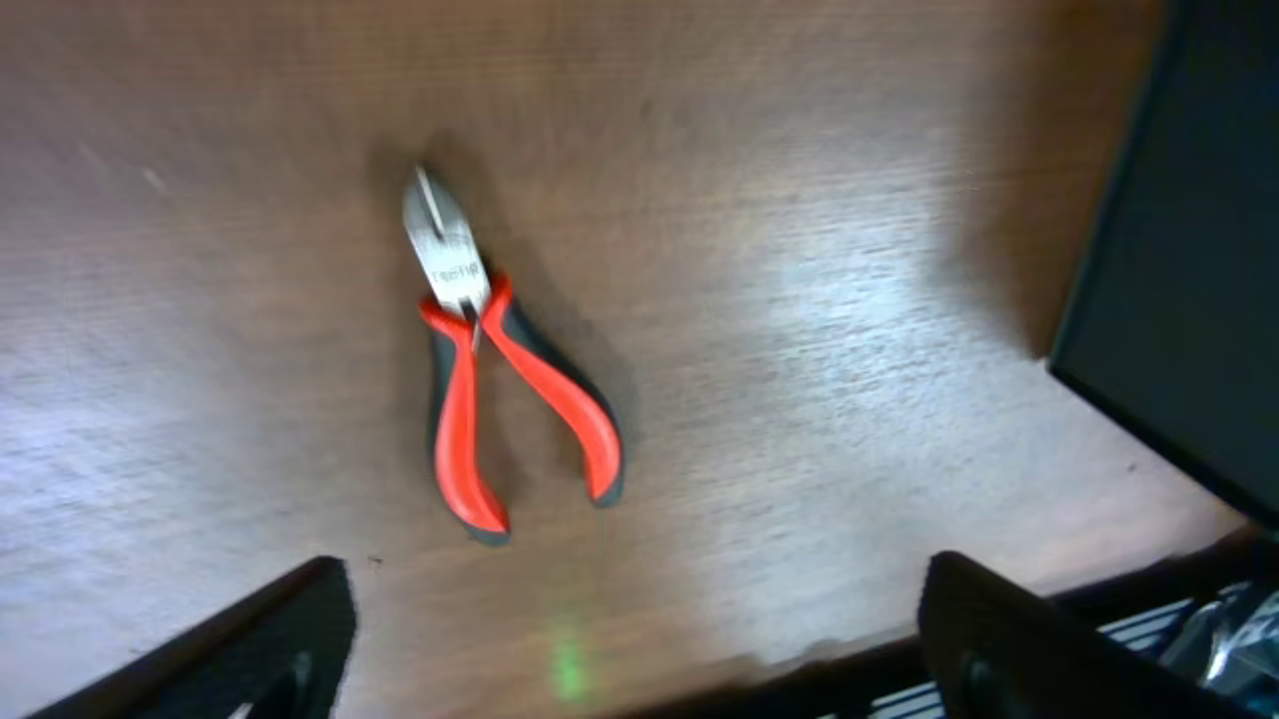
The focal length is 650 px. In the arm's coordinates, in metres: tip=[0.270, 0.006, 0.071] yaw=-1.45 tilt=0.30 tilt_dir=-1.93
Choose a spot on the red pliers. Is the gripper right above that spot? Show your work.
Red pliers: pixel (472, 308)
Spot straight below the gripper: (548, 307)
Error right in the image ≈ -0.018 m
Error up in the image ≈ 0.008 m
Image right, in the arm's axes = (cos(yaw), sin(yaw)) = (cos(-1.45), sin(-1.45)) = (0.121, -0.993)
Image up, in the arm's axes = (-sin(yaw), cos(yaw)) = (0.993, 0.121)
Move = error right × image right + error up × image up = -0.018 × (0.121, -0.993) + 0.008 × (0.993, 0.121) = (0.006, 0.019) m
Goal = tip + move = (0.270, 0.006) + (0.006, 0.019) = (0.276, 0.025) m
Length of the move = √(0.006² + 0.019²) = 0.01992 m
Lined up (within 0.02 m)? 0.01992 < 0.02, so yes
